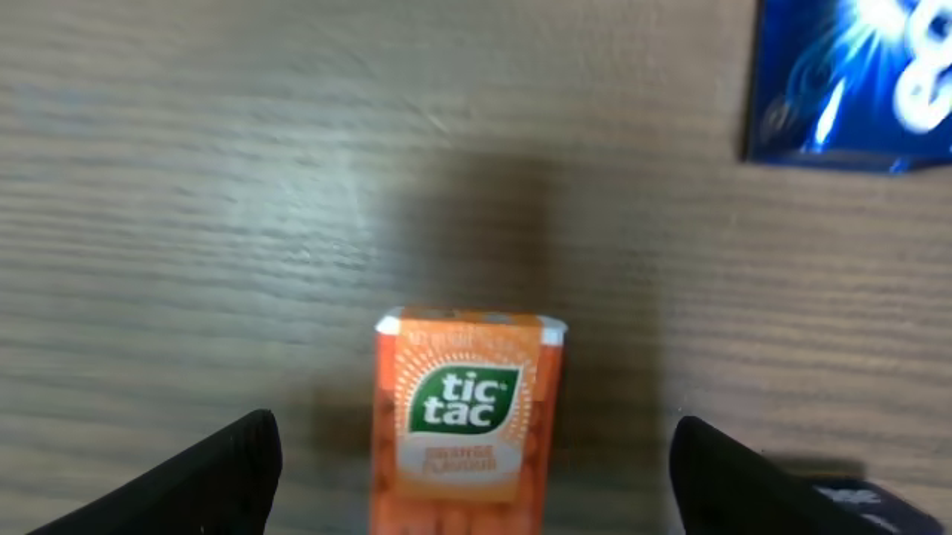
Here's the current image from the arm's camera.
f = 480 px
Query: Q: how far are the fingertips from the blue pack at (851, 106)? A rough figure will do. Write numbers in words.
Result: Four inches.
